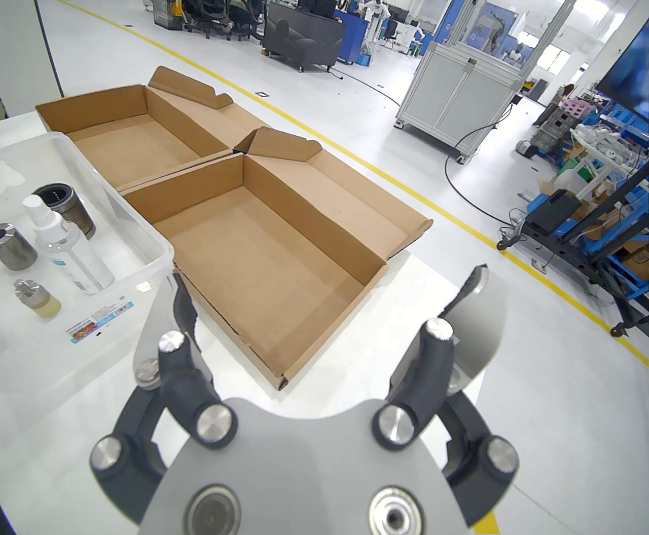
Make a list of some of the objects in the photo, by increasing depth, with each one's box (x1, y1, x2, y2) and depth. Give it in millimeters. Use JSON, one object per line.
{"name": "clear spray bottle", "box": [23, 195, 115, 294], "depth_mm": 237}
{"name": "metal cylinder", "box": [33, 183, 96, 239], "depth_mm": 315}
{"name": "open brown cardboard box", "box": [123, 128, 432, 389], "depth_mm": 423}
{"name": "open brown cardboard box", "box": [36, 66, 266, 192], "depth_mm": 501}
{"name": "black office chair", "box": [183, 0, 232, 41], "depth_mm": 3184}
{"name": "black monitor", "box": [388, 6, 409, 24], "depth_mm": 6223}
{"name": "black office chair", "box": [382, 18, 398, 49], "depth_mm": 6470}

